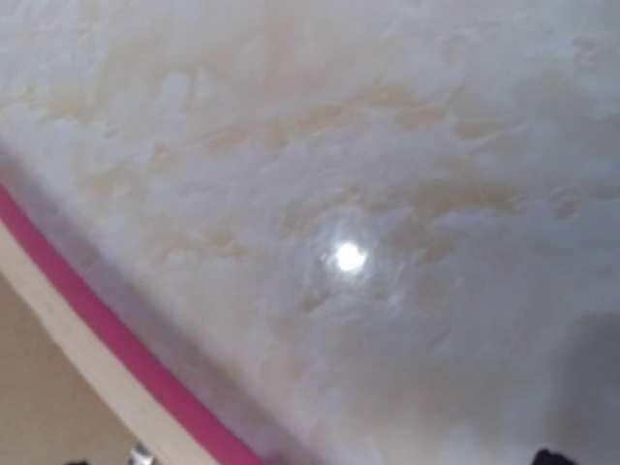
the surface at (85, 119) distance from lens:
0.19 m
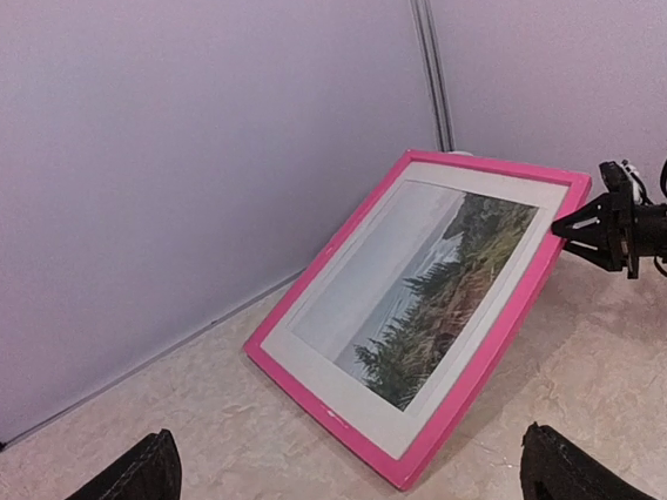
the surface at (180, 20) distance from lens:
0.56 m
